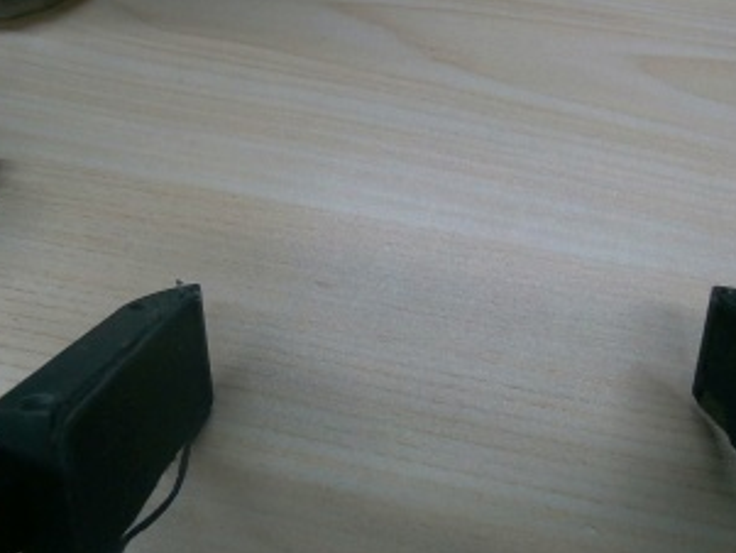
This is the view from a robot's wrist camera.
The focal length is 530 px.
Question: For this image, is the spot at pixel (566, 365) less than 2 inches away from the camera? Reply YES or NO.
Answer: NO

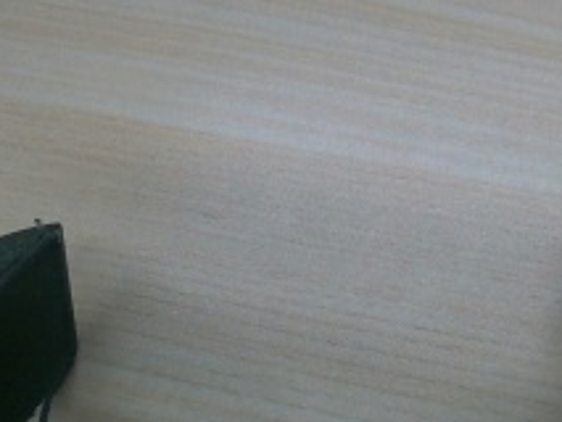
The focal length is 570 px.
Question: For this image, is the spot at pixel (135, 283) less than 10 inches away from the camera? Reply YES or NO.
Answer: YES

